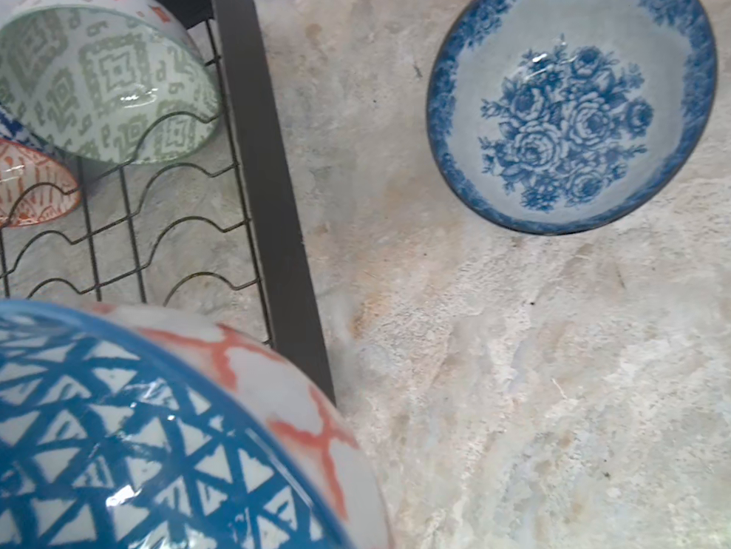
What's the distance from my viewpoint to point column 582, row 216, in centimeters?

23 cm

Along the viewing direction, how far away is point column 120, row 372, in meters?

0.12 m

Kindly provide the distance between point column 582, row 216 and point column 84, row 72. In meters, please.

0.32 m

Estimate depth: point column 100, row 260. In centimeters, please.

36 cm

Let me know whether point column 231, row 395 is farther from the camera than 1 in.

yes

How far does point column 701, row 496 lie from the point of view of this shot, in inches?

9 in

